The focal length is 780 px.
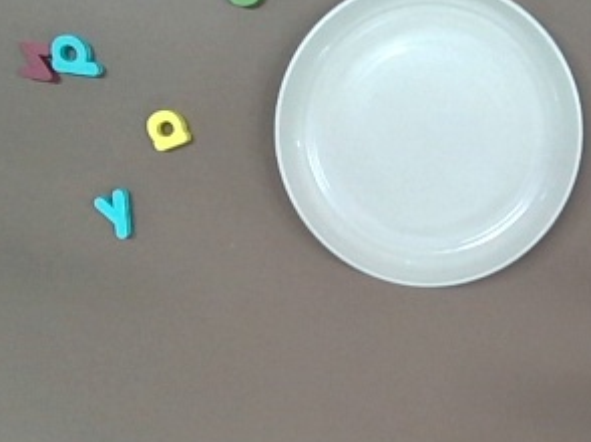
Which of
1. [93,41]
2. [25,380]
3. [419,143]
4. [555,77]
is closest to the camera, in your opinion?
[555,77]

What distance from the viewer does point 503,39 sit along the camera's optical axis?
49.0 cm

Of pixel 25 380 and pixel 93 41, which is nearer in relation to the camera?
pixel 93 41

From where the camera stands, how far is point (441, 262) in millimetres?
527

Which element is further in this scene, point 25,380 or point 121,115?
point 25,380

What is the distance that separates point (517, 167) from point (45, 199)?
33.5 centimetres

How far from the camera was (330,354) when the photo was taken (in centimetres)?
57.5

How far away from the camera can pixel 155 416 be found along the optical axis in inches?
24.30

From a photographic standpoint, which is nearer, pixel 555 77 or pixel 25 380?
pixel 555 77

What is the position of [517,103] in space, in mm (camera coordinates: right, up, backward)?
(145, 77, -501)

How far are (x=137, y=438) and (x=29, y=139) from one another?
0.237 metres

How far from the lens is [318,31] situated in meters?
0.501

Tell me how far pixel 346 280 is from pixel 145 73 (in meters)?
0.195

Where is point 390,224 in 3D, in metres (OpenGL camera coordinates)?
(0.067, -0.002, -0.538)

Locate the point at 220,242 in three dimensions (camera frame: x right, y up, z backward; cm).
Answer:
(-5.2, -1.6, -57.5)

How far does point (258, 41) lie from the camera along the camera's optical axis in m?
0.537

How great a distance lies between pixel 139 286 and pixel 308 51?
21.6cm

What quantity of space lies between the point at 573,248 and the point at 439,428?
170 mm

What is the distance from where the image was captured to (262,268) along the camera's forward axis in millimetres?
572

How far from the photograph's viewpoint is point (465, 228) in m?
0.527

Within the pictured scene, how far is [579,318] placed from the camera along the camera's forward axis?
52.7cm

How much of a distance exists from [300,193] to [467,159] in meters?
0.114

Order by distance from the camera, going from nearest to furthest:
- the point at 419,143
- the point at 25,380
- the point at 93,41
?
the point at 419,143 < the point at 93,41 < the point at 25,380
